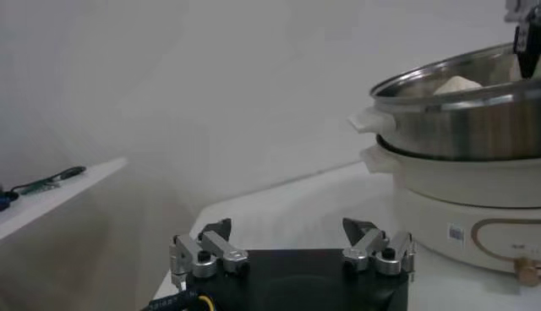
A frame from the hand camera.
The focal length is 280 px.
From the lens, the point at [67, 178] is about 59.1 centimetres away.
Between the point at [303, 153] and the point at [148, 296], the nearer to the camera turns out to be the point at [303, 153].
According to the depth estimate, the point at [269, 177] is 76.8 centimetres from the camera.
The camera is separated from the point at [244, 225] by 61.2 centimetres.
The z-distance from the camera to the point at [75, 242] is 86.4 centimetres.
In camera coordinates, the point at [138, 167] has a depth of 77.5 centimetres.
